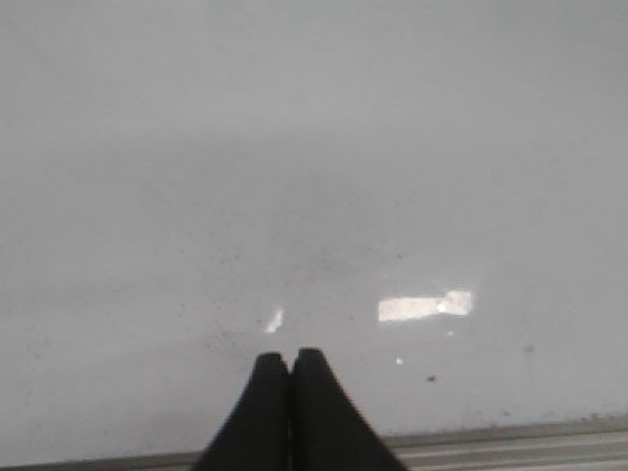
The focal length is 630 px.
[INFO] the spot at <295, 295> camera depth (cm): 15.5
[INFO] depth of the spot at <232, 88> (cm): 15.5
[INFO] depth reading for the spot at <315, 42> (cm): 15.4
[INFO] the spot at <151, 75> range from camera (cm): 15.5
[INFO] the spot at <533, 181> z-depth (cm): 15.3
